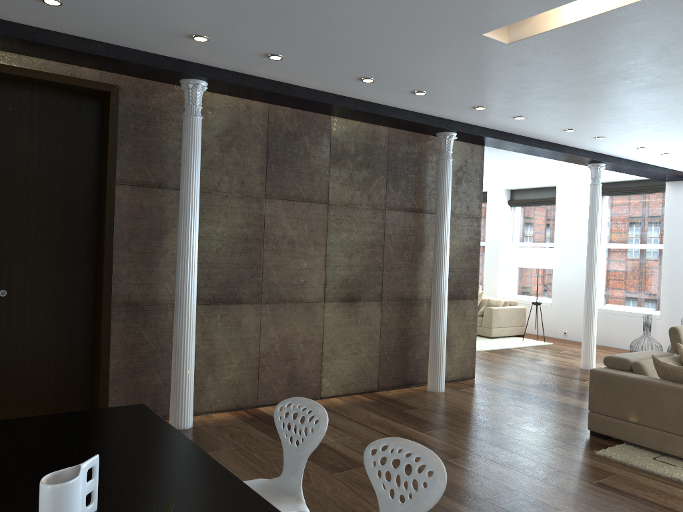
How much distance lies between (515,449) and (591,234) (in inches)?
179

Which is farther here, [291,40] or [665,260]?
[665,260]

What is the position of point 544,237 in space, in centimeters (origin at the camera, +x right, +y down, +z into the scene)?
(418, -39, 1216)

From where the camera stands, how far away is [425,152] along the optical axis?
6.78 m

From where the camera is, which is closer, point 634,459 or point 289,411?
point 289,411

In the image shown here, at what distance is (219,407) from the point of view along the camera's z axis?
543 cm

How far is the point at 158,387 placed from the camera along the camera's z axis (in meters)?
5.10

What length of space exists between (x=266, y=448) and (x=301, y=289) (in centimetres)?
179

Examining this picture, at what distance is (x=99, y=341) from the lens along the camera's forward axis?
4871 mm

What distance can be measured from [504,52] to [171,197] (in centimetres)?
293

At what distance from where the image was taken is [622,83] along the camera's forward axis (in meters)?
4.84

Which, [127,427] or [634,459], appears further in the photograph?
[634,459]

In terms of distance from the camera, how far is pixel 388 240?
6.51 meters

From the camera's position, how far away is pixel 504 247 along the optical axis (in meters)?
12.8

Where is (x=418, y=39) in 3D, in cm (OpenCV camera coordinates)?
(53, -148, 404)

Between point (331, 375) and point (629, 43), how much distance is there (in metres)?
3.99

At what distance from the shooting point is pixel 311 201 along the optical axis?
5920 millimetres

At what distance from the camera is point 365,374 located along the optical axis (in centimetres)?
638

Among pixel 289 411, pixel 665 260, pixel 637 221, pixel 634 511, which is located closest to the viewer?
pixel 289 411

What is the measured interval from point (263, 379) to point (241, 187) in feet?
6.03

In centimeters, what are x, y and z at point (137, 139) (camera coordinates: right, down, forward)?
(-170, -98, 493)

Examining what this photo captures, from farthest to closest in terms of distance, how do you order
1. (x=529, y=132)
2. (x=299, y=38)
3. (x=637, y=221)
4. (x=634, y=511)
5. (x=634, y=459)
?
(x=637, y=221), (x=529, y=132), (x=634, y=459), (x=299, y=38), (x=634, y=511)

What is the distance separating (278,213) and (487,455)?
2.85m
